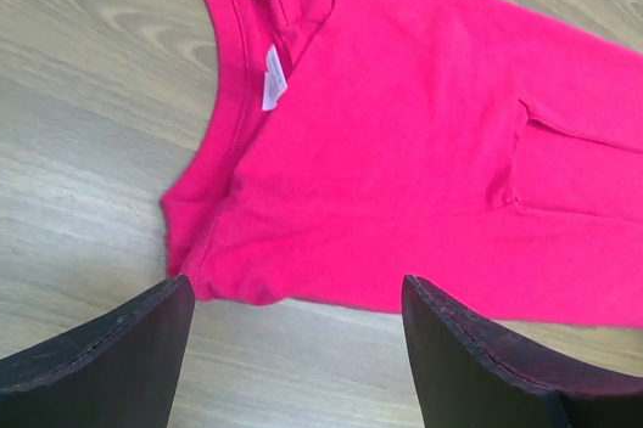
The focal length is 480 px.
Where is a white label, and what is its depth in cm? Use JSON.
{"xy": [275, 85], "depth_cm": 28.6}
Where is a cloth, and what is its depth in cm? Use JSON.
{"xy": [456, 140], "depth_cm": 35.1}
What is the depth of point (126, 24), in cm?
26.5
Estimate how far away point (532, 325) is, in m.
0.39
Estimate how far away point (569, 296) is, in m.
0.40
